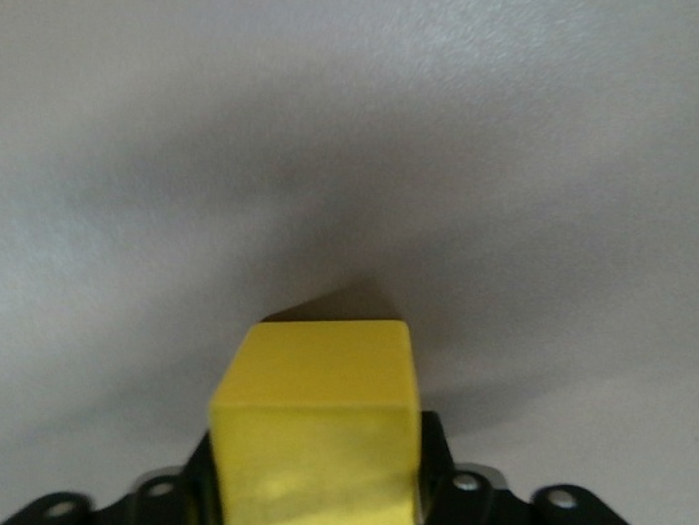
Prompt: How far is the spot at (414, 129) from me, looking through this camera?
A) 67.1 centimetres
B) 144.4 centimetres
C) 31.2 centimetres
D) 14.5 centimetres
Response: D) 14.5 centimetres

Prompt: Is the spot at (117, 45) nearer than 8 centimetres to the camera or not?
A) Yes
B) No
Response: B) No

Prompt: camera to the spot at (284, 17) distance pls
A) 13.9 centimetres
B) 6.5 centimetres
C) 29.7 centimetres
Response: A) 13.9 centimetres

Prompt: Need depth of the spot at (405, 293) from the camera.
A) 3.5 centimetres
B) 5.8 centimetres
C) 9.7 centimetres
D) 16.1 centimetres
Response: D) 16.1 centimetres

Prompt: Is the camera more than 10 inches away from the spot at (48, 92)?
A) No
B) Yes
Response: A) No

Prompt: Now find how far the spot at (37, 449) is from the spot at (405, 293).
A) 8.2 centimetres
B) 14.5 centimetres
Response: B) 14.5 centimetres

